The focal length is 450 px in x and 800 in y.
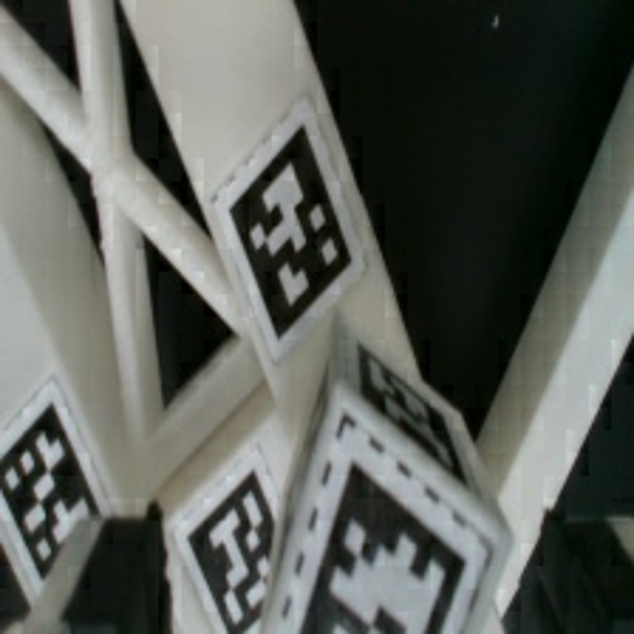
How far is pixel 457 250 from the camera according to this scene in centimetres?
19.6

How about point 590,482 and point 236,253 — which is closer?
point 236,253

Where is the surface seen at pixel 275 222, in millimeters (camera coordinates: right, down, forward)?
(-10, -11, 99)

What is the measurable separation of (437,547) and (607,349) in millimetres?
132

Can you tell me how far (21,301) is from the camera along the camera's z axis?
0.10 metres

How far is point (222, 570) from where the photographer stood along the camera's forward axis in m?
0.11

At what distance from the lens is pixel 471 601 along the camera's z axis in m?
0.07

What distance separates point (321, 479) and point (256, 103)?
0.165 ft

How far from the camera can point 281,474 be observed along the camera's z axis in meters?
0.11

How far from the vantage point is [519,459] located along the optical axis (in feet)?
0.57

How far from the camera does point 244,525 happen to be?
0.359ft

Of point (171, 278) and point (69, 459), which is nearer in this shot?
point (69, 459)

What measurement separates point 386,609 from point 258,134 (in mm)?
59

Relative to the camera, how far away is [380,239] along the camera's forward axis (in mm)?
196

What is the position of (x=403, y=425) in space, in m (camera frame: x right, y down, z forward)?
(0.013, 0.010, 0.073)

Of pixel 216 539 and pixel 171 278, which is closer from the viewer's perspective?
pixel 216 539

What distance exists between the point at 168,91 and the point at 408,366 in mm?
63

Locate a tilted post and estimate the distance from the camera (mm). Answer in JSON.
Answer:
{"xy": [397, 496], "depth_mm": 68}
